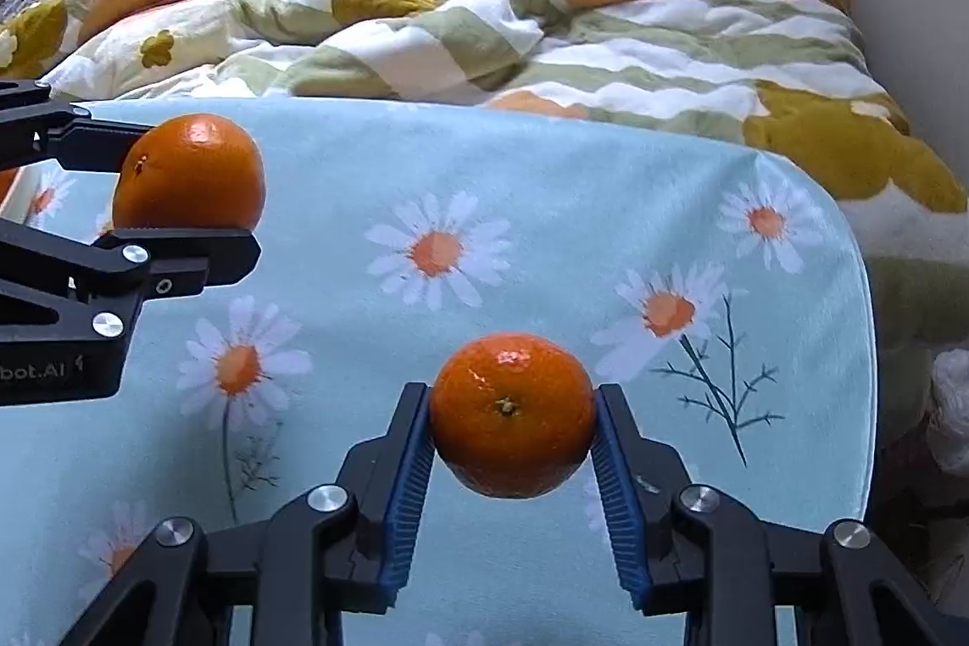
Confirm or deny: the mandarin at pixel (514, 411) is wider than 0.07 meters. No
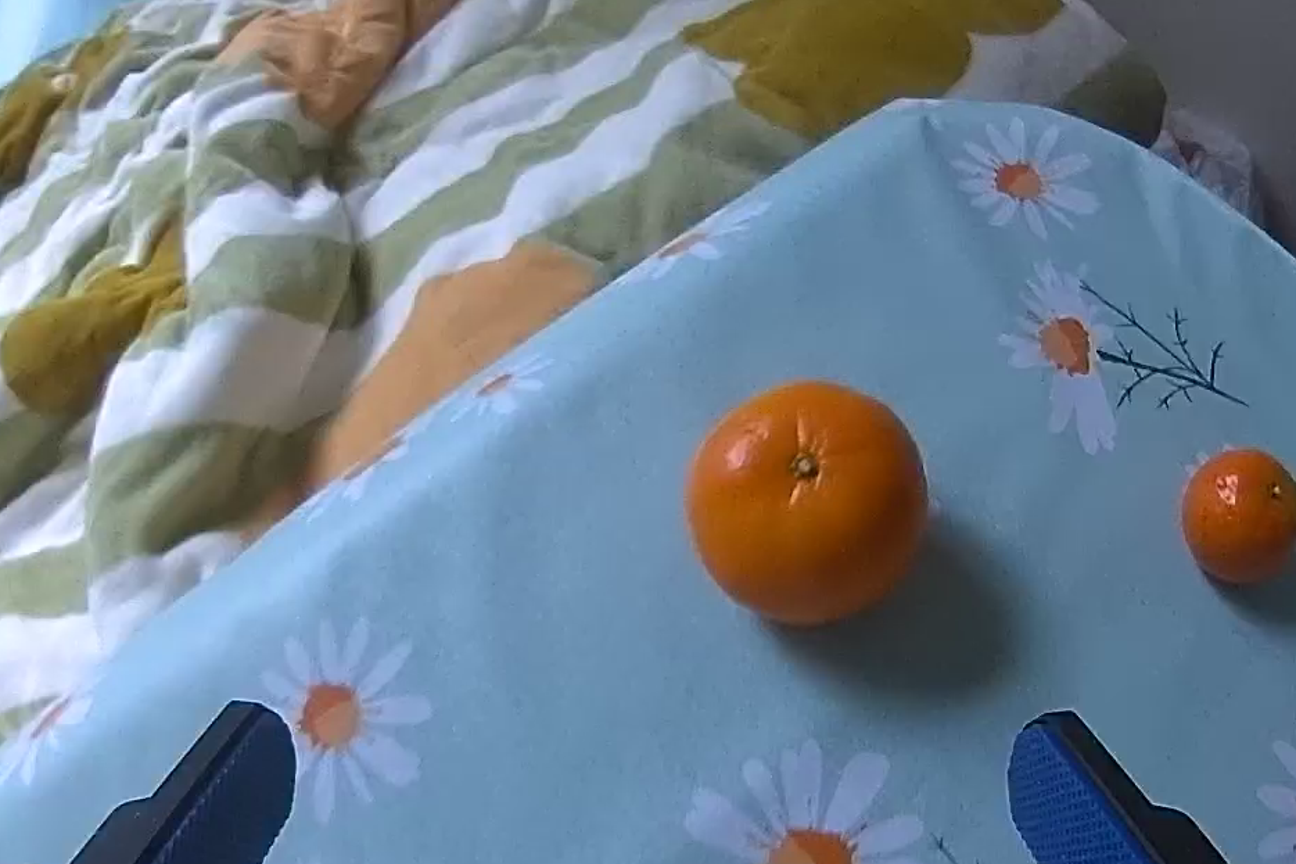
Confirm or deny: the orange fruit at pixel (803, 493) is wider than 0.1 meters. No
